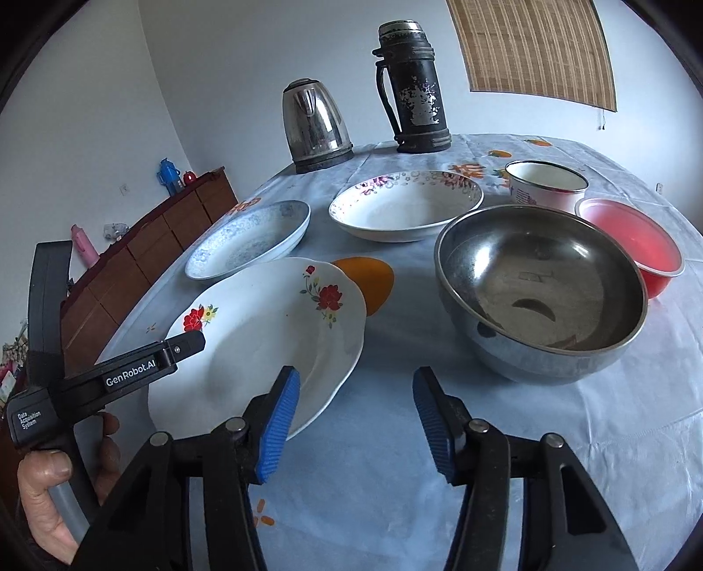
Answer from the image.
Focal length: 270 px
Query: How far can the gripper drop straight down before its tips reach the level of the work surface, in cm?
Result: I'd estimate 3.0 cm.
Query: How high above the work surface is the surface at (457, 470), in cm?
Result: It's 6.3 cm up.
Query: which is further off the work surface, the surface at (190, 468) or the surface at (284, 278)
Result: It's the surface at (190, 468).
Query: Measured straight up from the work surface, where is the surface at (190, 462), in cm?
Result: Its height is 8.1 cm.
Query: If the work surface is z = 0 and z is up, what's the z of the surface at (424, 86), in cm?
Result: It's 15.6 cm up.
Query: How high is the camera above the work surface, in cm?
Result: It's 14.1 cm up.
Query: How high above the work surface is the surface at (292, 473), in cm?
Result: Its height is 0.0 cm.
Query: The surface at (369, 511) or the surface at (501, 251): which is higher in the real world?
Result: It's the surface at (501, 251).
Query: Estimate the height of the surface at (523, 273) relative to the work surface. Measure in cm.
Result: It's 2.5 cm up.
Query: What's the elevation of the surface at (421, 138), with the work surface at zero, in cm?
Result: Its height is 3.4 cm.
